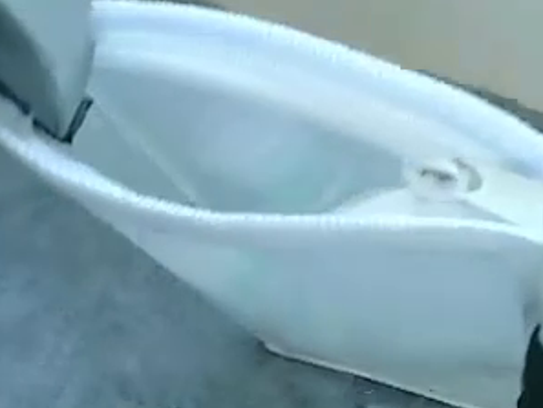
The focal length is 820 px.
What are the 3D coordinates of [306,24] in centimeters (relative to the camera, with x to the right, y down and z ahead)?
(2.6, -13.2, 62.7)

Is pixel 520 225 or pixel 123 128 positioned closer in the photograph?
pixel 520 225

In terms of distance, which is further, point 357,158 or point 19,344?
point 19,344

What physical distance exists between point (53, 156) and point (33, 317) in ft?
0.77

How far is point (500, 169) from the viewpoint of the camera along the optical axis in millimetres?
147

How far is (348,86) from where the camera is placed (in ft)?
0.50

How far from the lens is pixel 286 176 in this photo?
16.8cm

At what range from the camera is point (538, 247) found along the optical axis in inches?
5.56

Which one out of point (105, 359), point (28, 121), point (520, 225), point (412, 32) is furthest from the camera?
point (412, 32)

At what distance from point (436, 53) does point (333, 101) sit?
41.9cm

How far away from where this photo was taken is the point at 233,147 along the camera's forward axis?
0.17 metres

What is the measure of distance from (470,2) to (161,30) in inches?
15.43

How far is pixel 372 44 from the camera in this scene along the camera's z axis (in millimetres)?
590

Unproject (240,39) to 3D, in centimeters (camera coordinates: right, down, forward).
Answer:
(-0.6, -3.1, 15.9)

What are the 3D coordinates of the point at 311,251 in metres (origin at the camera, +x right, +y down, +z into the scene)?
(0.008, 0.009, 0.158)

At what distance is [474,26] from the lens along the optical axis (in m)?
0.52

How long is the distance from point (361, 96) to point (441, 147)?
0.056 ft

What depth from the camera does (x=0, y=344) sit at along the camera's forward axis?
1.202 ft

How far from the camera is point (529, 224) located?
14.1cm

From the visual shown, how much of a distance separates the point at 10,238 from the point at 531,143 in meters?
0.34

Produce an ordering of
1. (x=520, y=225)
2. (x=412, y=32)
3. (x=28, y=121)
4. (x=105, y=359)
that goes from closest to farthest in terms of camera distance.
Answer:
(x=520, y=225)
(x=28, y=121)
(x=105, y=359)
(x=412, y=32)

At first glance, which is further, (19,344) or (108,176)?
(19,344)

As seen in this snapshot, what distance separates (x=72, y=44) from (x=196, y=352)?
224 millimetres
